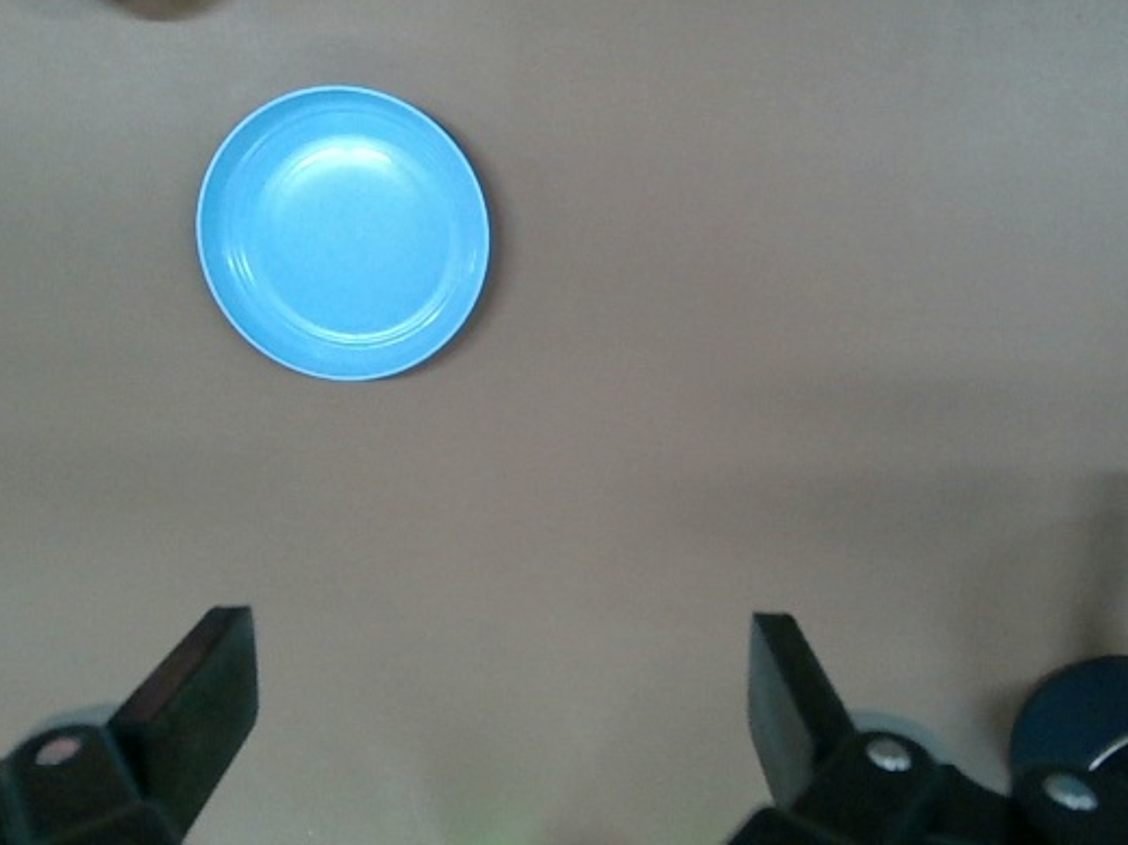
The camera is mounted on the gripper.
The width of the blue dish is 7.8 inches.
